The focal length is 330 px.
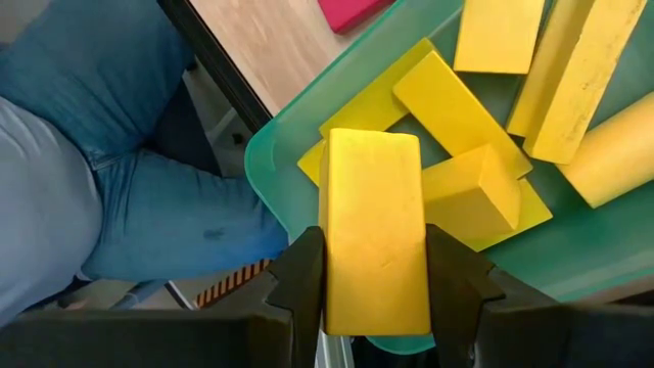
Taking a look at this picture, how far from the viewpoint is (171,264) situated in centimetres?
71.6

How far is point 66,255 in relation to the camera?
606mm

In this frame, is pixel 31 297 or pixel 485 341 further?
pixel 31 297

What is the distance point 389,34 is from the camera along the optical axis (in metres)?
0.149

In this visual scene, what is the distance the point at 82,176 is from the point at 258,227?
0.348 meters

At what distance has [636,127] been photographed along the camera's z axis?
5.47 inches

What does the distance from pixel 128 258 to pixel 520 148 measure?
0.772 m

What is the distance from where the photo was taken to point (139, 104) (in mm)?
651

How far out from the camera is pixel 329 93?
0.164 meters

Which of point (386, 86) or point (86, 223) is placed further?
point (86, 223)

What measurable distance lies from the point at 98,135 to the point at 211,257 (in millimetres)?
325

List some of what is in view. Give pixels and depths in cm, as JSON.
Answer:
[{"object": "yellow block", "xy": [373, 204], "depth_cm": 9.7}, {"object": "green bin", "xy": [281, 153], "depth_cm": 17.9}]

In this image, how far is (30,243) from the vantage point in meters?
0.526

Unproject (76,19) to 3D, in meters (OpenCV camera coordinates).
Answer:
(-0.445, -0.286, 0.560)

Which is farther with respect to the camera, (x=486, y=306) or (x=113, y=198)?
(x=113, y=198)

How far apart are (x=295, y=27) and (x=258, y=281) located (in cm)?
16.9

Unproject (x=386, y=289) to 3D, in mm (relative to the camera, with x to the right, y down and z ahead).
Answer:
(14, 28, 91)

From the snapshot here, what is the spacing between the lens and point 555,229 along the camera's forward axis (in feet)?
0.565
